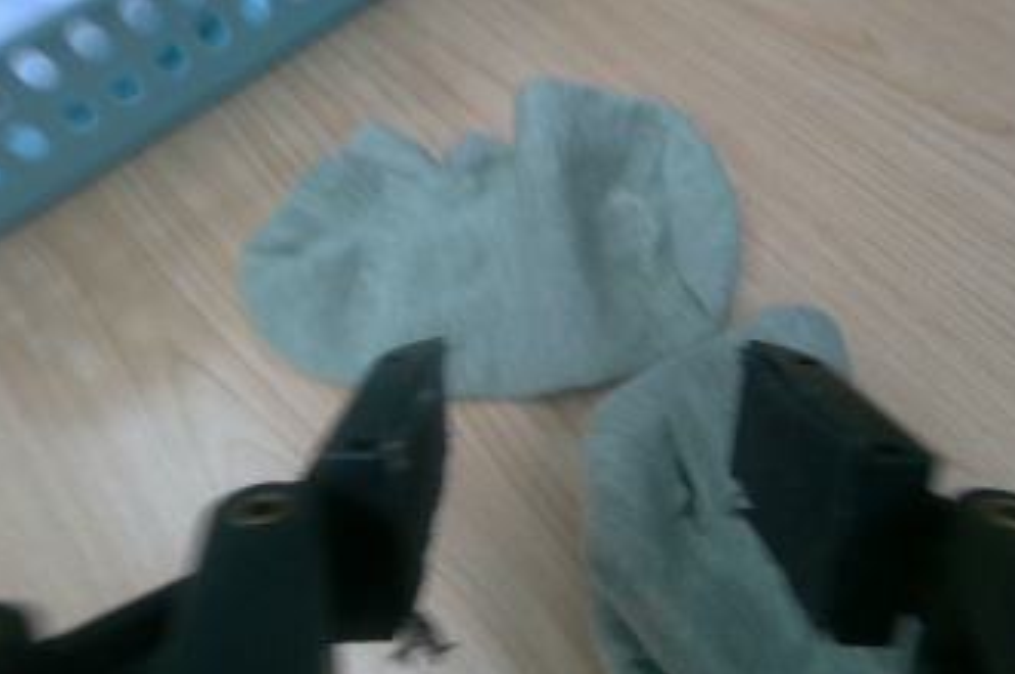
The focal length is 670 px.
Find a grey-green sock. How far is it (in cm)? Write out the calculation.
Position in the image: (544, 249)
Edge pixels: (254, 317), (727, 189)
Size in pixels = sqrt((727 - 254)^2 + (317 - 189)^2) = 490 px
Physical size: about 12.7 cm
Depth = focal length * physical size / size in pixels = 670 * 12.7 / 490 = 17.4 cm
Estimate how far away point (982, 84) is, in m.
0.203
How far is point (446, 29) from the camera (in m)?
0.222
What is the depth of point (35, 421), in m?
0.172
